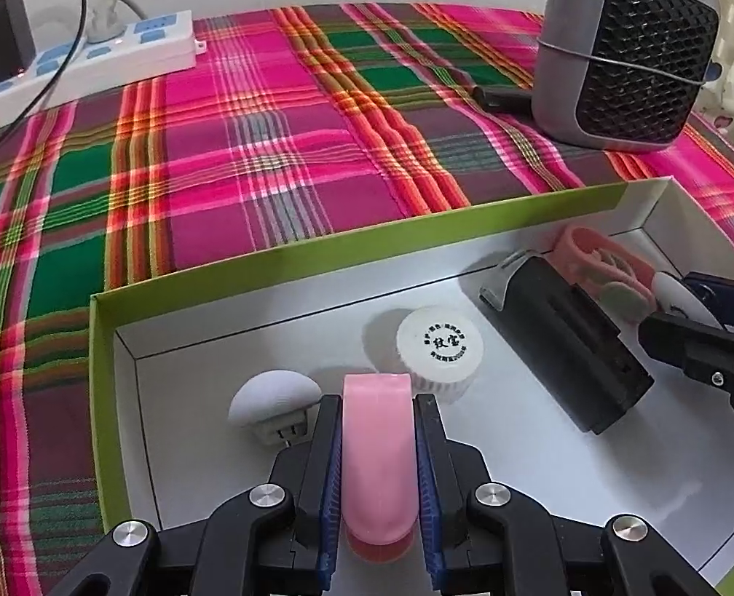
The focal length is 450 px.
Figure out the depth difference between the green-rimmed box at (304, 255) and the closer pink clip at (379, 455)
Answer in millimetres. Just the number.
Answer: 31
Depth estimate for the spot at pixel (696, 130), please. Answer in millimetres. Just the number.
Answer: 300
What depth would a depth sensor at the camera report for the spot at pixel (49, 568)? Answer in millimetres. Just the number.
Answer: 90
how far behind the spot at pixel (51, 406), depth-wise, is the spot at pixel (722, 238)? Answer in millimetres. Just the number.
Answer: 30
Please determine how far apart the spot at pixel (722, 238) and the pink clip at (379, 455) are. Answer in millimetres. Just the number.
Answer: 175
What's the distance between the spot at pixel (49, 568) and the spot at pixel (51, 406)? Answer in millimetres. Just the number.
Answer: 55
